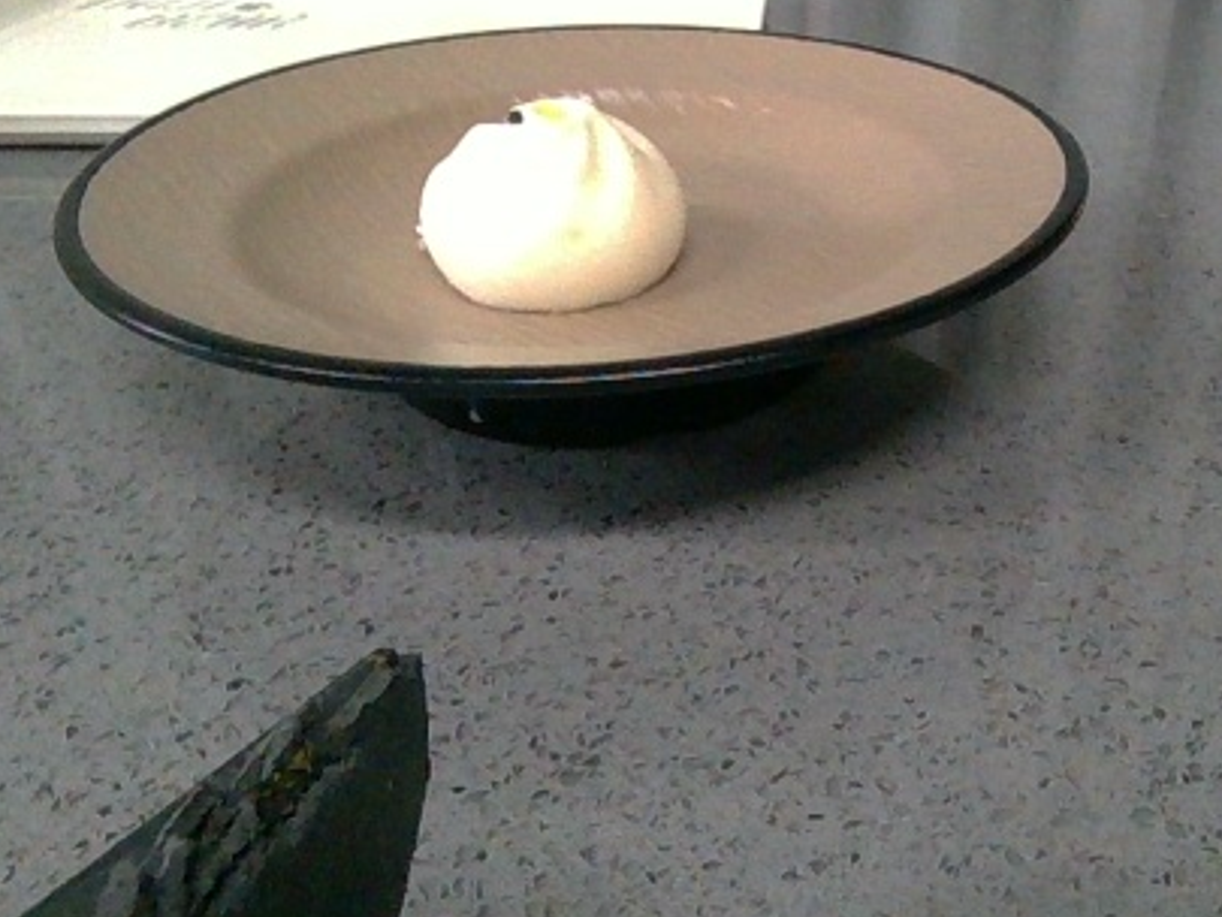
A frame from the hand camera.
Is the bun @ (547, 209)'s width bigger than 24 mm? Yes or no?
Yes.
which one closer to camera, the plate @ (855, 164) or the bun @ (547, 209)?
The bun.
